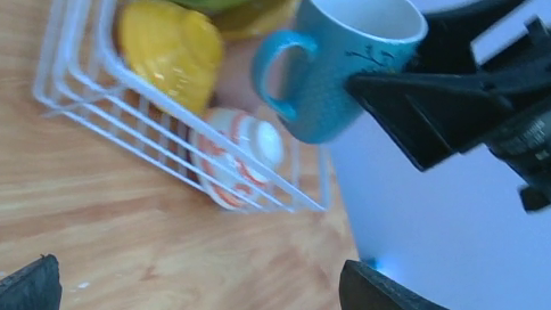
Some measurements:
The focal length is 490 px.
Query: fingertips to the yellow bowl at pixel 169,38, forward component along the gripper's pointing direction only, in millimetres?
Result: 321 millimetres
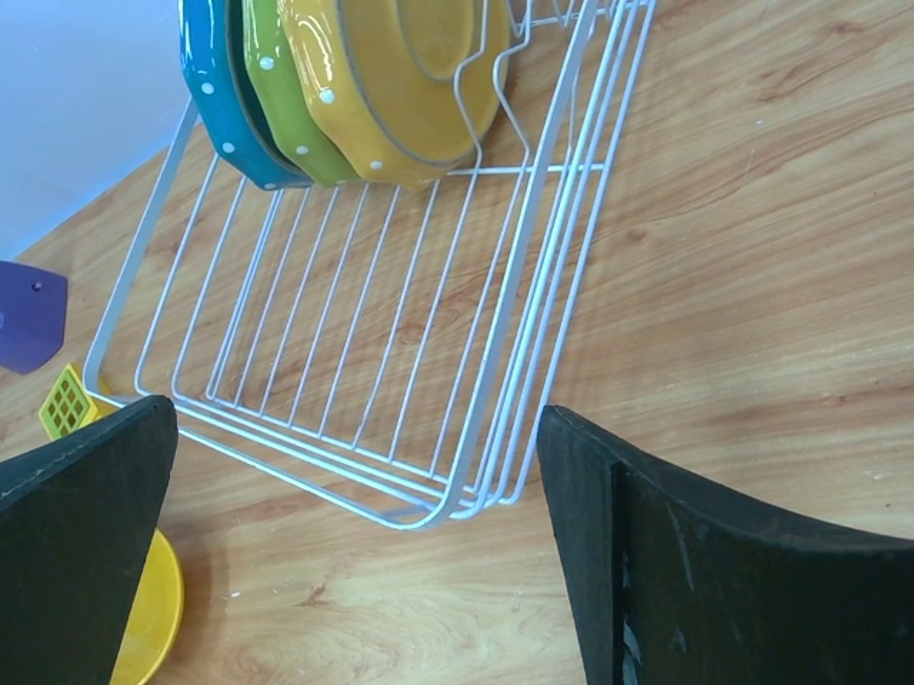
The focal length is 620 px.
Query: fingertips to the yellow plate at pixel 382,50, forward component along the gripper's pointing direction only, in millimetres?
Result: 225 millimetres
